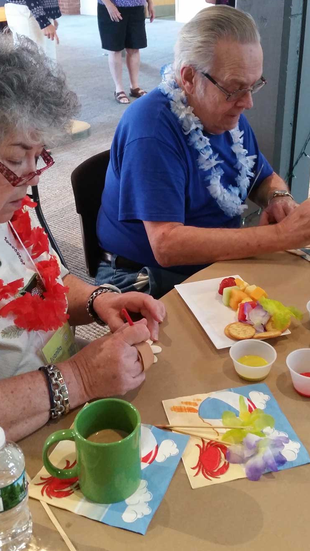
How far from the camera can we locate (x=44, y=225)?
2110 millimetres

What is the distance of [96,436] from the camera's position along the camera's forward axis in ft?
2.97

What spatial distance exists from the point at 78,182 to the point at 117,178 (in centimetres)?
18

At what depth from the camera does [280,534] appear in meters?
0.79

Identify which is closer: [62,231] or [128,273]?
[128,273]

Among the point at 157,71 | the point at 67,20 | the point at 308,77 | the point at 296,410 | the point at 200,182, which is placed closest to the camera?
the point at 296,410

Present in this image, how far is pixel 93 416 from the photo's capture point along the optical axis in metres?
0.89

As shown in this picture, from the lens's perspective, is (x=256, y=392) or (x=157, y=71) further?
(x=157, y=71)

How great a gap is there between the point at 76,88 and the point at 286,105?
14.3ft

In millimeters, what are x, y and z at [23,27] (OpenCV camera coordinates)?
(-1011, -1910, 4373)

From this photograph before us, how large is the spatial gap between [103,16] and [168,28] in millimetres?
5130

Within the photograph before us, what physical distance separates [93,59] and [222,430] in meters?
7.61

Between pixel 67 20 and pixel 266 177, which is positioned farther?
pixel 67 20

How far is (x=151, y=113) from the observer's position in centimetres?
161

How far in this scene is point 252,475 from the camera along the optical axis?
2.87 feet

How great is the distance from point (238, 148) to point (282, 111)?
810 millimetres

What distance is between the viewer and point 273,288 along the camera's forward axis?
137 cm

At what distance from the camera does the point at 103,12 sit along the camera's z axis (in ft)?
17.6

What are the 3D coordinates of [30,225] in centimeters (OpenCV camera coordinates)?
(-28, -11, 128)

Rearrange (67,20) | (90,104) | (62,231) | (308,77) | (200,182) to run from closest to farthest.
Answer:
(200,182) < (308,77) < (62,231) < (90,104) < (67,20)

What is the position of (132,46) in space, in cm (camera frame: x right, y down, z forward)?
(-23, -224, 553)

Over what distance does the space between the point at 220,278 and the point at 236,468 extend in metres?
0.59

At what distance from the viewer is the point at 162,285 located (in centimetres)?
172
